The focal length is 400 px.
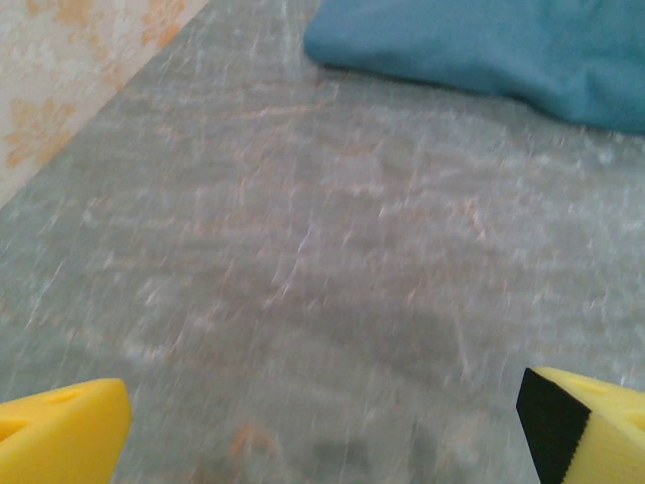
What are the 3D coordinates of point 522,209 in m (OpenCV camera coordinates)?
(0.101, -0.017, 0.194)

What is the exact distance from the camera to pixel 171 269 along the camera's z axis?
0.603 ft

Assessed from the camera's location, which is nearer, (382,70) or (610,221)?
(610,221)

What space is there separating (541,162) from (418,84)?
0.280 feet

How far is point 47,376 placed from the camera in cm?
16.1

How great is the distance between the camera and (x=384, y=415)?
150 mm

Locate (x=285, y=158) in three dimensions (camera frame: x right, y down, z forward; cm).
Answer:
(-1.7, -4.6, 21.5)

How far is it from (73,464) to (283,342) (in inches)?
3.77

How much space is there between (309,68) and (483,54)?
10.3cm

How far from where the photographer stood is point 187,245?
190 mm

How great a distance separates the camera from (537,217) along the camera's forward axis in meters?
0.191

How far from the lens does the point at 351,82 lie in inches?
9.59

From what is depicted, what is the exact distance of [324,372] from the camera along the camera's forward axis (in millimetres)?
159

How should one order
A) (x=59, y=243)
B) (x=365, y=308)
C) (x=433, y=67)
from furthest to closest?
(x=433, y=67), (x=59, y=243), (x=365, y=308)

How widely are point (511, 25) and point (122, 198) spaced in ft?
0.735

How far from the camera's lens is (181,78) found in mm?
251

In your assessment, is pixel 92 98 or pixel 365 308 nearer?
pixel 365 308
